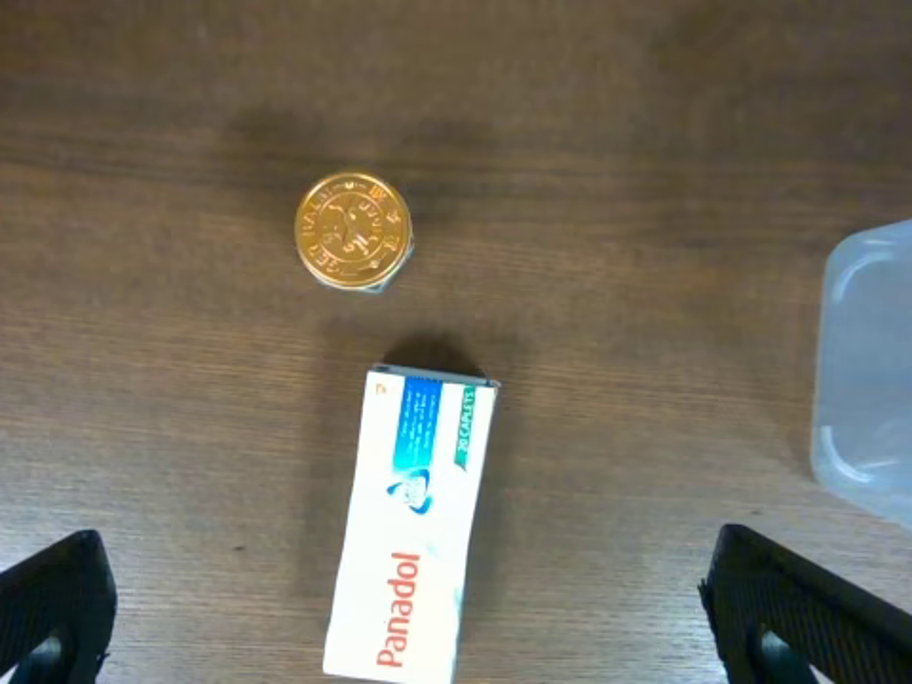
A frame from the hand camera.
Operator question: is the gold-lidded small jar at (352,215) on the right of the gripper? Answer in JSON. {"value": false}
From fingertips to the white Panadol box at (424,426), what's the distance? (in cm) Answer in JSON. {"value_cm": 13.1}
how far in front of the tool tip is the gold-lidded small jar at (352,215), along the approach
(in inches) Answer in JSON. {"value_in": 5.3}
